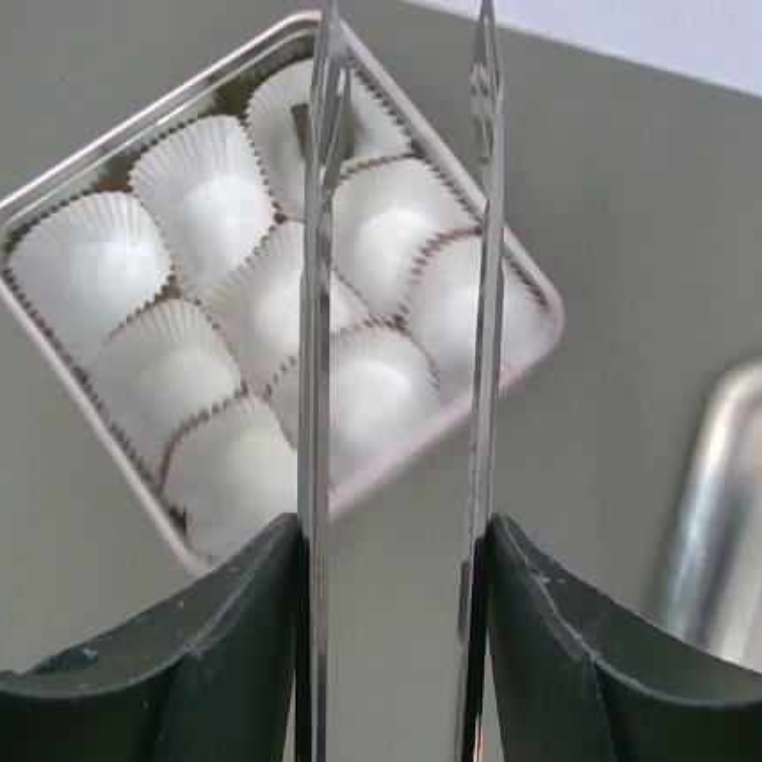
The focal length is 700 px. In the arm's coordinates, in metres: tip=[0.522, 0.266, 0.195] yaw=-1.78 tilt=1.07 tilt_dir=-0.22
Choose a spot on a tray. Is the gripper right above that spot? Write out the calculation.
Tray: at (223, 88)
Where the gripper would land: (390, 549)
Gap right in the image ≈ -0.079 m
Gap up in the image ≈ 0.206 m
Image right, in the arm's axes = (cos(yaw), sin(yaw)) = (cos(-1.78), sin(-1.78)) = (-0.208, -0.978)
Image up, in the arm's axes = (-sin(yaw), cos(yaw)) = (0.978, -0.208)
Move = gap right * image right + gap up * image up = -0.079 * (-0.208, -0.978) + 0.206 * (0.978, -0.208) = (0.218, 0.034) m
Goal = tip + move = (0.522, 0.266) + (0.218, 0.034) = (0.740, 0.300) m
Distance to move = sqrt(0.218^2 + 0.034^2) = 0.221 m
Lined up (within 0.02 m)? 0.221 >= 0.02, so no
